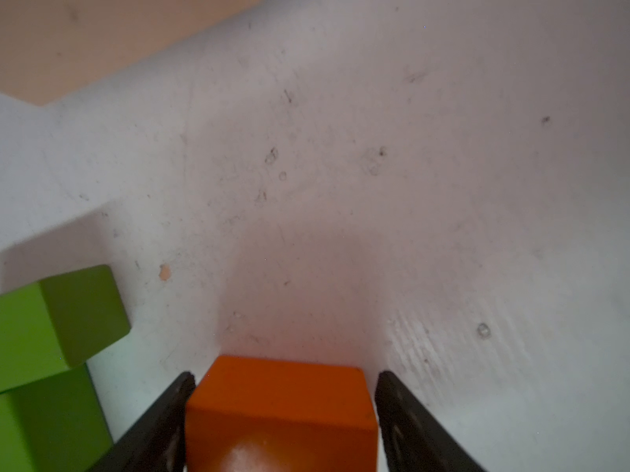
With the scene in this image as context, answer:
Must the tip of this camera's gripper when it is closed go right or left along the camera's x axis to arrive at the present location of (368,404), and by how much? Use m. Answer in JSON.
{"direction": "right", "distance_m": 0.026}

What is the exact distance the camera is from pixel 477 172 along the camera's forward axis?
100 mm

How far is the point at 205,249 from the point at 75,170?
62mm

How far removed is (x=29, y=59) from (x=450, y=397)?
185 mm

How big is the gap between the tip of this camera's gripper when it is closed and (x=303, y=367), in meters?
0.011

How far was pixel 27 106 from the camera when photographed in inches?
3.86

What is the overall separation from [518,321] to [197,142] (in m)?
0.136

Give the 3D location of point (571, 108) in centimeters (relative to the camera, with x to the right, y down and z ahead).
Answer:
(8.5, -4.0, 9.8)

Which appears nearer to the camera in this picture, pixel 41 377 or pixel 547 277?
pixel 41 377

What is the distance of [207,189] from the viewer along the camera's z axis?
101mm

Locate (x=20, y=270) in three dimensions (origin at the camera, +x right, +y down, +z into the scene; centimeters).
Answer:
(-12.9, 1.4, 10.3)

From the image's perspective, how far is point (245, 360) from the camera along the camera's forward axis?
0.105 metres

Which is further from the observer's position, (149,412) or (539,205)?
(539,205)

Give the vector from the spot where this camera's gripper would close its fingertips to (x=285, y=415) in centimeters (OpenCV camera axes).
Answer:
(0.0, -0.1, -1.8)

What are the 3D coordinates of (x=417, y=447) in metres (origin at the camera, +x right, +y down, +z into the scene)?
(0.026, 0.050, 0.070)

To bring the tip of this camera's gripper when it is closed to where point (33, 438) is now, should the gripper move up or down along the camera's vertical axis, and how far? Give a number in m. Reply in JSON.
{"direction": "down", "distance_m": 0.017}

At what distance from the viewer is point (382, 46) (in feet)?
0.316

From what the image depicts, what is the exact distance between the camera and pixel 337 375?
0.331 feet

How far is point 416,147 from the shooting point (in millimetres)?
99

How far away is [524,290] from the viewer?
0.104m

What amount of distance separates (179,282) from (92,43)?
0.274 feet

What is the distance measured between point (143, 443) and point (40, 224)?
10.0 centimetres

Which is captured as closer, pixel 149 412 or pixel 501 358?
pixel 149 412

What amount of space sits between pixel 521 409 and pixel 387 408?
5.8 centimetres

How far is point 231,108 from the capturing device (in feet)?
0.322
